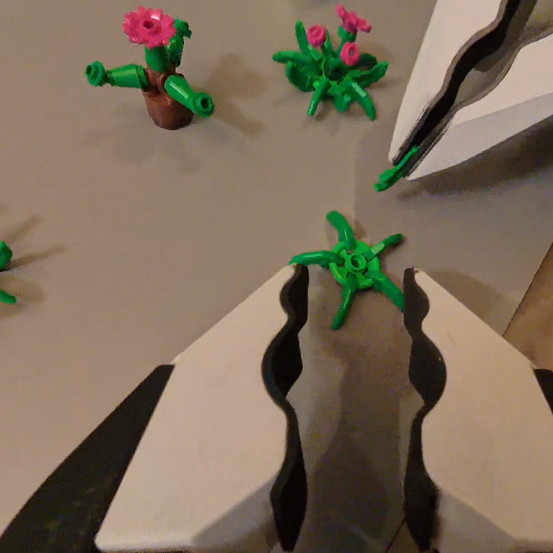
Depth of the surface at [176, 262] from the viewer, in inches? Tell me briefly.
The range from the camera to the surface at [176, 262] is 6.6 inches.
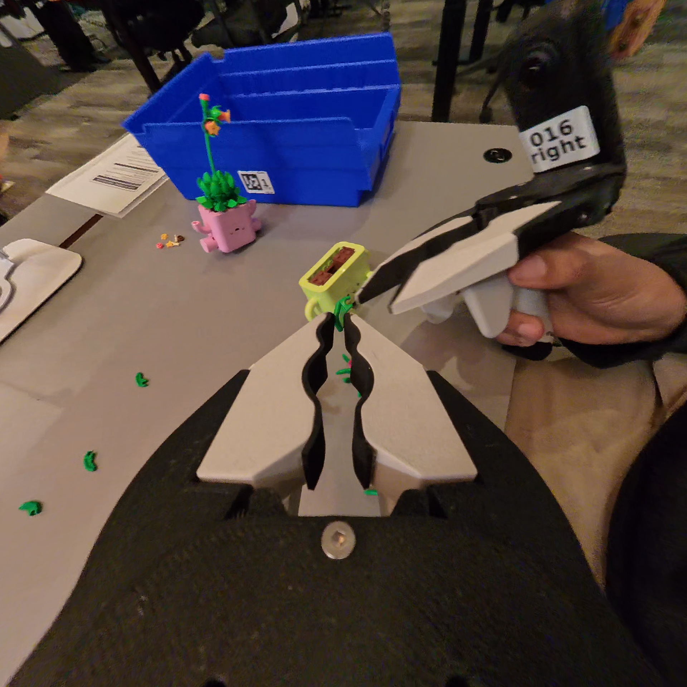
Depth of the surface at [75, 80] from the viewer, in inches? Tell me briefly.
The range from the camera to the surface at [75, 80] is 120.4 inches.
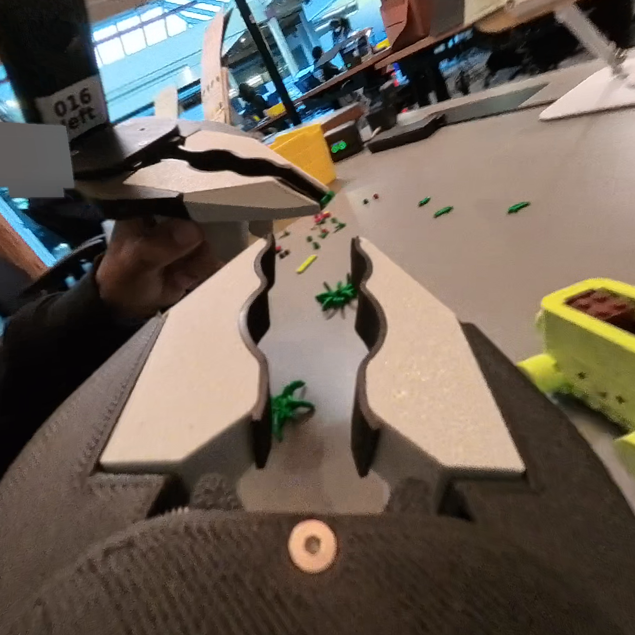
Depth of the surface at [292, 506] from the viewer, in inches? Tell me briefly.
The range from the camera to the surface at [292, 506] is 8.1 inches.
